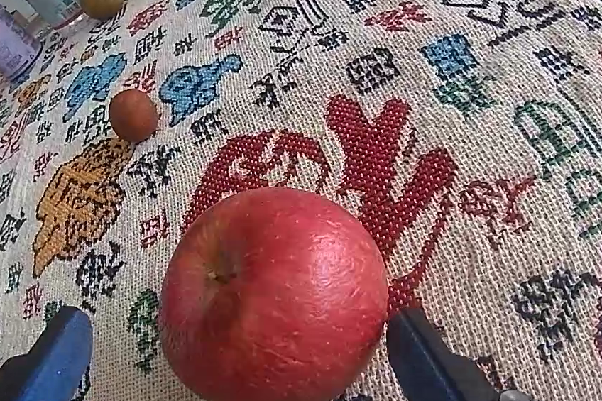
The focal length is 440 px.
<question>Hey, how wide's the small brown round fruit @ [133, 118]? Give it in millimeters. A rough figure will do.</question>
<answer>29 mm</answer>
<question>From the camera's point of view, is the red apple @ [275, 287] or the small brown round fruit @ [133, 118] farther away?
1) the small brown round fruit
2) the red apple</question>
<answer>1</answer>
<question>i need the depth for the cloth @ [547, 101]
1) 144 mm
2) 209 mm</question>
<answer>1</answer>
